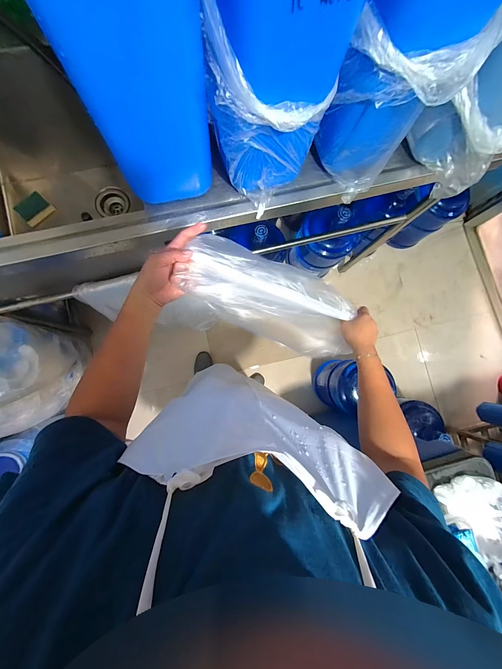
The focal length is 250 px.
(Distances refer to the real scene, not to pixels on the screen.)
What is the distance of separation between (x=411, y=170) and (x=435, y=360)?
1.218 meters

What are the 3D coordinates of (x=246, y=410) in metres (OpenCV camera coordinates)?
(-0.006, 0.092, 0.306)

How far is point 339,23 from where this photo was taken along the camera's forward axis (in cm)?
29.3

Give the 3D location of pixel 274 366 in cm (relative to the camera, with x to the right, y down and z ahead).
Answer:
(12.7, 17.5, 137.3)

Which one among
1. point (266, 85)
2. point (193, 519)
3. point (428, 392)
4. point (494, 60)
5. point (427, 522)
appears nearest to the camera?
point (193, 519)

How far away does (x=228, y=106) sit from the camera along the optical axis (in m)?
0.367

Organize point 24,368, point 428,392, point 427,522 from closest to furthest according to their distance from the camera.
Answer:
1. point 427,522
2. point 24,368
3. point 428,392

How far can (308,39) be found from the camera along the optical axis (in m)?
0.299

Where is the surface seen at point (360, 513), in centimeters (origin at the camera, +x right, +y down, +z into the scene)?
(9.7, 15.9, 22.6)

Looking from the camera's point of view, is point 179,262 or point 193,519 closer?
point 193,519

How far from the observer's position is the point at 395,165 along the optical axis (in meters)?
0.615

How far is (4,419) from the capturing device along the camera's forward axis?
0.810 metres

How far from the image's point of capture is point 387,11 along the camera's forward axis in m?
0.336

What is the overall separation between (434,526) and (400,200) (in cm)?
125.9

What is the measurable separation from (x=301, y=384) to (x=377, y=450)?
3.223ft

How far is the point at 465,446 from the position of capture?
1.365m

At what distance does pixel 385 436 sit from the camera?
412 mm

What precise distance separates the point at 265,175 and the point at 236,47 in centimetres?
20.2

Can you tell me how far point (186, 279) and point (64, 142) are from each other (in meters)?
0.984

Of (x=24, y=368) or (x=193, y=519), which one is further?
(x=24, y=368)

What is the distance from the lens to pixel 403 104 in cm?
40.6

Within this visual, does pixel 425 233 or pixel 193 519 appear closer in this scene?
pixel 193 519

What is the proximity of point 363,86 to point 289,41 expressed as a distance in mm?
162
